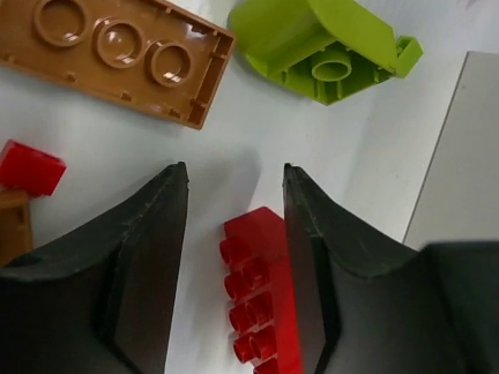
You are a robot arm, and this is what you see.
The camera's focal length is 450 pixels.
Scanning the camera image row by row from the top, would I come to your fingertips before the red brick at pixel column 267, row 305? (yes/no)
Yes.
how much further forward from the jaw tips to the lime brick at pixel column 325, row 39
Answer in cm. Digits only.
2.1
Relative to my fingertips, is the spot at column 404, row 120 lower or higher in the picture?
Higher.
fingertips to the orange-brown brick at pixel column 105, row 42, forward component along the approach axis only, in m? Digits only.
0.014
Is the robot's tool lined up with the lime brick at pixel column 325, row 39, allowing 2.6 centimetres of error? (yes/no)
No.
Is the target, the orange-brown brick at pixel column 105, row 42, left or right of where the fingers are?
left
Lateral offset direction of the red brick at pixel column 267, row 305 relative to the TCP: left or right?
right
